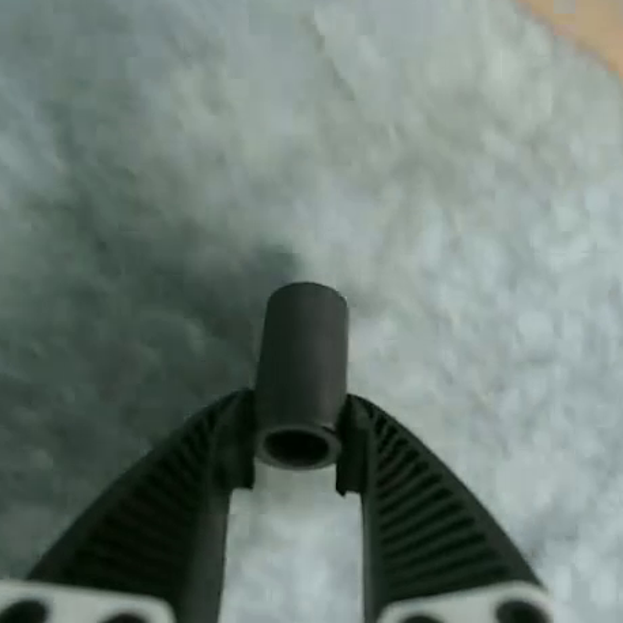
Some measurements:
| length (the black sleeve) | 39 millimeters |
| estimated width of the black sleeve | 18 millimeters |
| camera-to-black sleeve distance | 121 millimeters |
